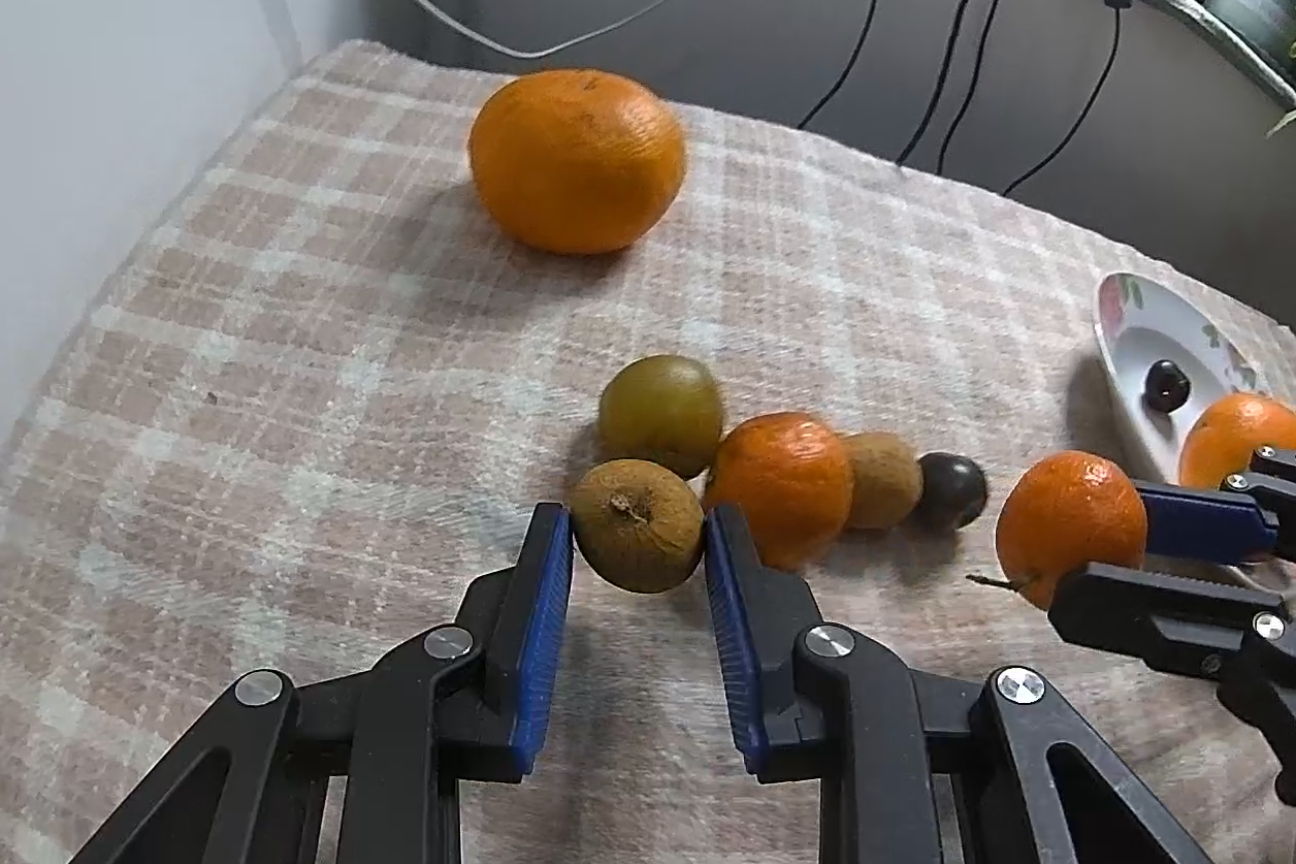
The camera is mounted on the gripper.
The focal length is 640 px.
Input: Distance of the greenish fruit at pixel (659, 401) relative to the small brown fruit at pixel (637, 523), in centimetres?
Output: Straight line: 4.3 cm.
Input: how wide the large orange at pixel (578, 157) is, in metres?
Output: roughly 0.072 m
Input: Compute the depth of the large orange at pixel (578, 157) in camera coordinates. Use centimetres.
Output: 18.5 cm from the camera.
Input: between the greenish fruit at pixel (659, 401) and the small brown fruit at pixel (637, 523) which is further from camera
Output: The greenish fruit is deeper.
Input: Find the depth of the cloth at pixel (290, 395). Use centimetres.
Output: 15.7 cm.
